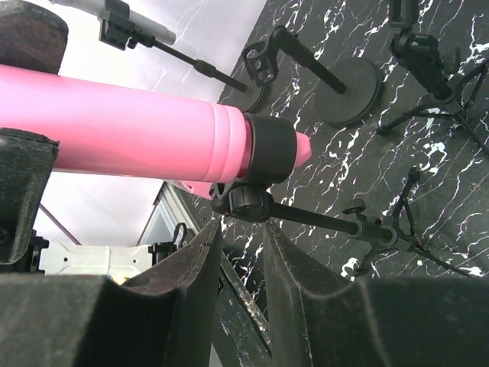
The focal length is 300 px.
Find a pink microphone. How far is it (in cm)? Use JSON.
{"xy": [112, 130], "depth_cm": 9.5}
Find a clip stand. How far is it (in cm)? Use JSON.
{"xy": [348, 95], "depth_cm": 47.1}
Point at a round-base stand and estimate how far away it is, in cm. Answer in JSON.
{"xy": [345, 110], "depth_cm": 47.2}
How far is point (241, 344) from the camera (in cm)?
57.1
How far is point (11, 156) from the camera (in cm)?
7.8
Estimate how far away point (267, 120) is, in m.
0.12
